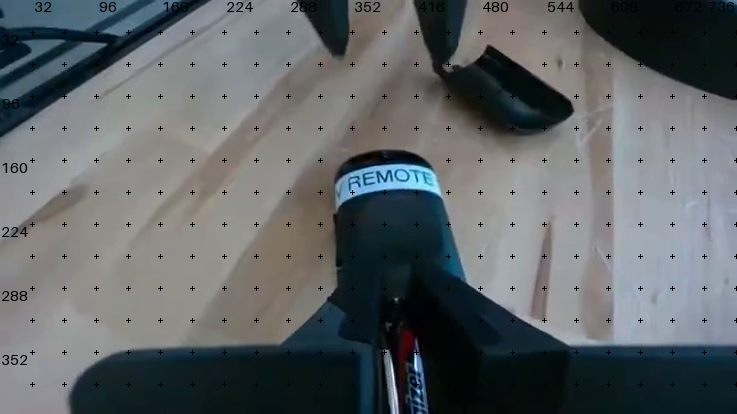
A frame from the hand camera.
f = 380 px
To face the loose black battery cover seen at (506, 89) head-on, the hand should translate 5.9 centimetres to the right and 4.5 centimetres up.
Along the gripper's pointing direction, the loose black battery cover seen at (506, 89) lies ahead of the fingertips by 10.2 centimetres.
